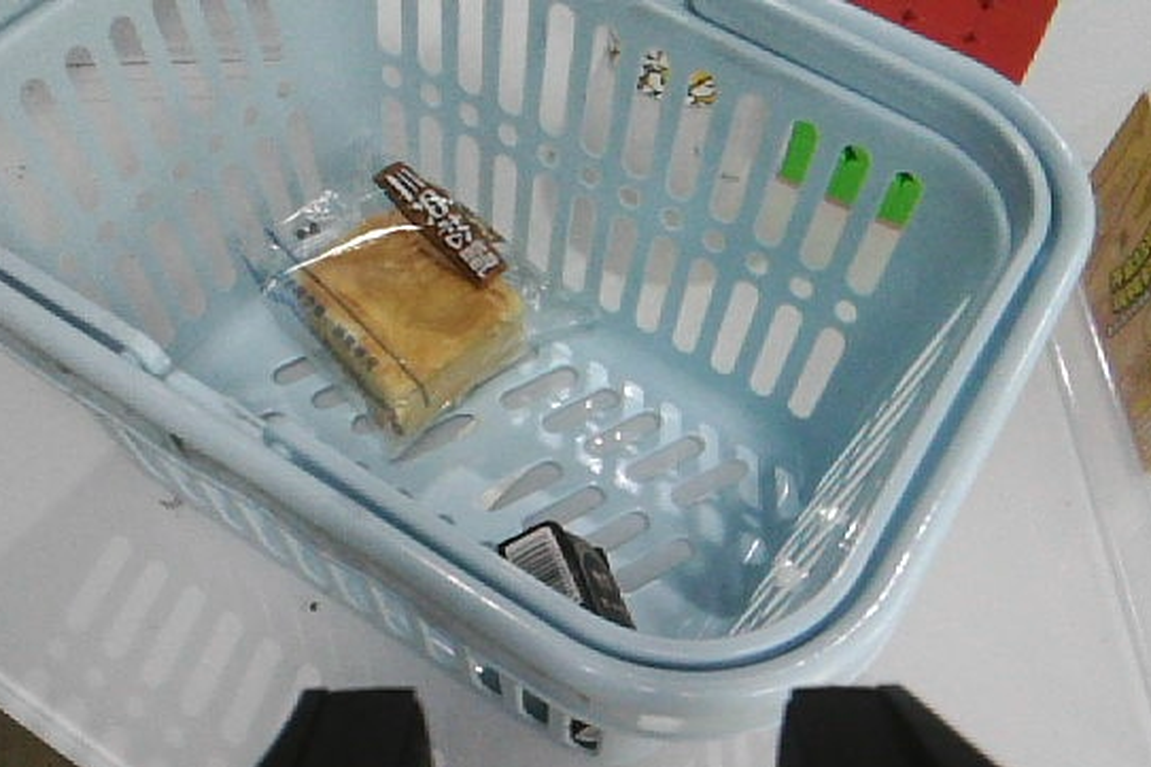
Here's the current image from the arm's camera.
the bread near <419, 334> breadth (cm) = 6
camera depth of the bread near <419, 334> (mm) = 420
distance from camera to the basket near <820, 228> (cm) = 37
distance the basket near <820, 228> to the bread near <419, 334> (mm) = 161
